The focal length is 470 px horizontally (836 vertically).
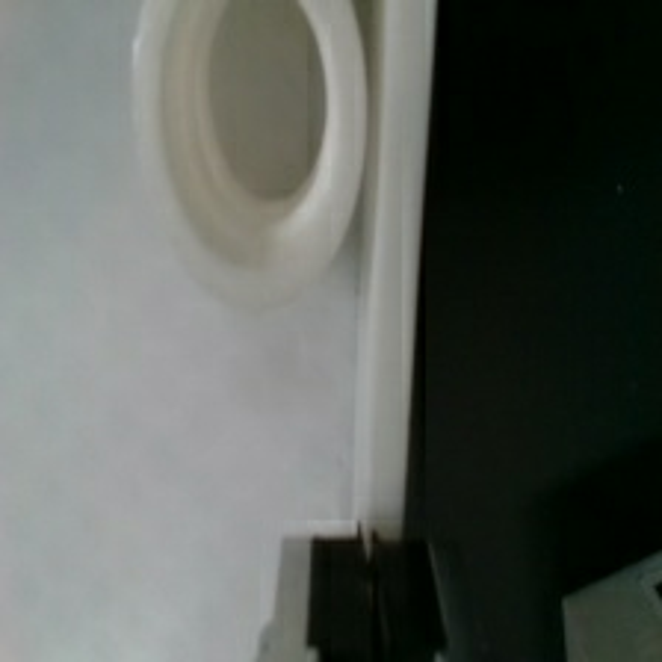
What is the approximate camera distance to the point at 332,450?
11.8cm

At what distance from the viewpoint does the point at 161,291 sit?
0.359 feet

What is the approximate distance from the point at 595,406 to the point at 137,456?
11.4 cm

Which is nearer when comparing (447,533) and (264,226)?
(264,226)

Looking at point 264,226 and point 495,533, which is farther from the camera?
point 495,533

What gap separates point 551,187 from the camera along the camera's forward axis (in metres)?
0.10

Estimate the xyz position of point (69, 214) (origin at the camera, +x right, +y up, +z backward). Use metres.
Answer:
(-0.060, 0.014, -0.105)

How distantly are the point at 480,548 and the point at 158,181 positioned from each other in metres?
0.10

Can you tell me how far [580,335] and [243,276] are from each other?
7.9 cm

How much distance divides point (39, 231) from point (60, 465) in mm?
32

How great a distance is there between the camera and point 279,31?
0.331ft

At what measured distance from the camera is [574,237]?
0.11 metres

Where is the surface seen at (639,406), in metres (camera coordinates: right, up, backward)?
(0.076, -0.011, -0.116)

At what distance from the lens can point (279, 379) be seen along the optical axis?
115mm

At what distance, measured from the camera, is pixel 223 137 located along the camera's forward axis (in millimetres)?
105

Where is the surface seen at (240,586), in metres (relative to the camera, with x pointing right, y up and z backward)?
(-0.025, -0.039, -0.124)

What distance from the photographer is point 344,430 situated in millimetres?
118

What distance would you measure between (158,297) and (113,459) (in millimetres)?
27

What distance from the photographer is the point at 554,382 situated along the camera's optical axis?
0.11 meters

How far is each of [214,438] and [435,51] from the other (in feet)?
0.24
